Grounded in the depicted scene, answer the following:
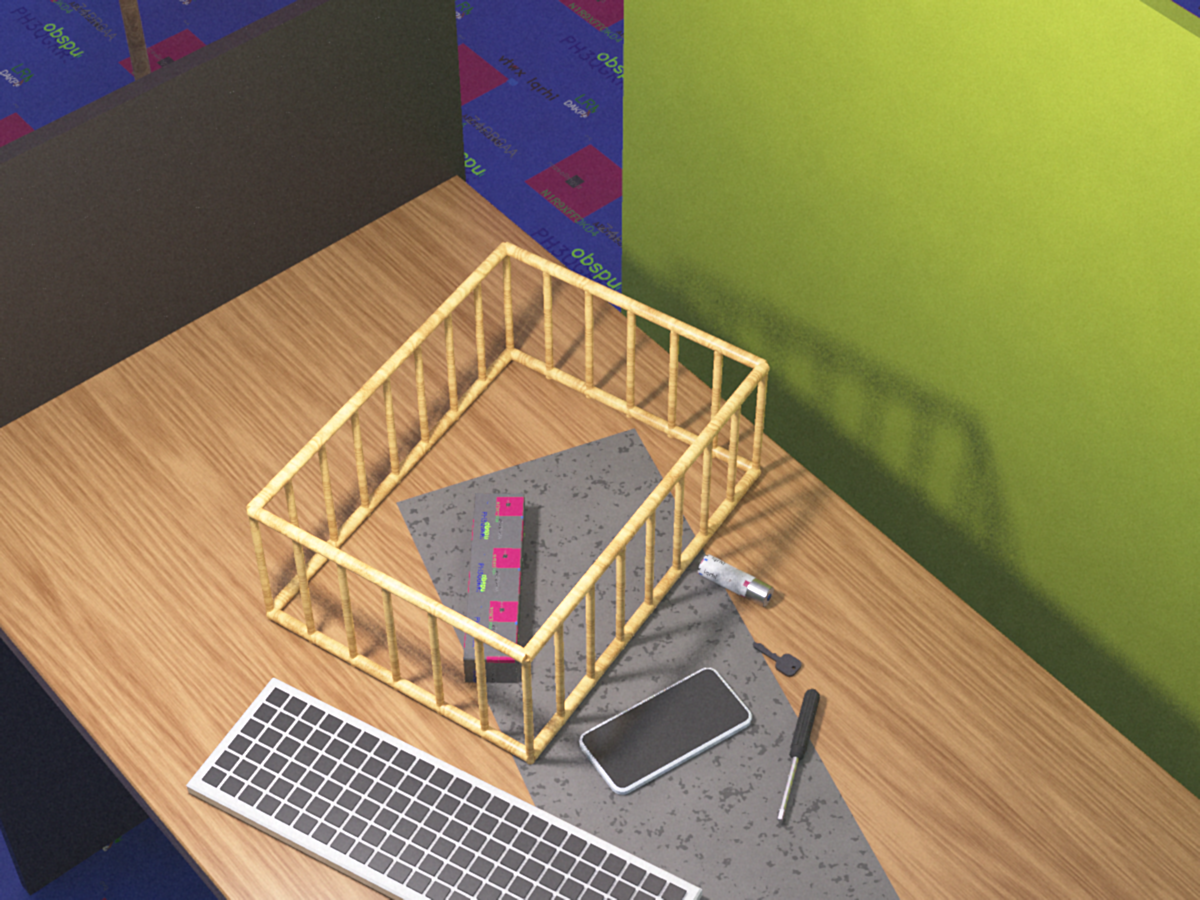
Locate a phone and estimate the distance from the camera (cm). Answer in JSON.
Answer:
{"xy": [665, 730], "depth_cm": 199.0}

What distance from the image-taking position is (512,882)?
6.171ft

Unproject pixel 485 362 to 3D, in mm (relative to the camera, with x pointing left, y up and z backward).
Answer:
(113, 87, -2240)

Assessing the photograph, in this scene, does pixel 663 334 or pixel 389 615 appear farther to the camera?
pixel 663 334

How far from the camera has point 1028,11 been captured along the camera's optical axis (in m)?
2.008

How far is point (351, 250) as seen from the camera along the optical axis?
2.397 m

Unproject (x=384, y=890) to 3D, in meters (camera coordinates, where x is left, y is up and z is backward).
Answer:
(0.180, -0.367, -1.885)

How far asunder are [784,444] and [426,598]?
929mm

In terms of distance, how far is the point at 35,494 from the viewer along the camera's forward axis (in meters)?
2.177

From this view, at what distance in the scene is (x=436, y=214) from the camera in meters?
2.433

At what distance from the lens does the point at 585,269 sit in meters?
3.461

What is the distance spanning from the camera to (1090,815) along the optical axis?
6.374 ft

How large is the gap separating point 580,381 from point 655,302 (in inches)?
22.63

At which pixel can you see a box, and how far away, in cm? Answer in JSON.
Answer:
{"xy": [495, 581], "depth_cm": 206.2}

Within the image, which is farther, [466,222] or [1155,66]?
[466,222]

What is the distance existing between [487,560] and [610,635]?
0.132 meters

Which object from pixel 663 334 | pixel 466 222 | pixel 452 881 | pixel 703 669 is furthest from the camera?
pixel 663 334

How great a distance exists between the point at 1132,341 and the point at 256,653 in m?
0.865

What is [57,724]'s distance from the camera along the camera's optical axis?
2584mm
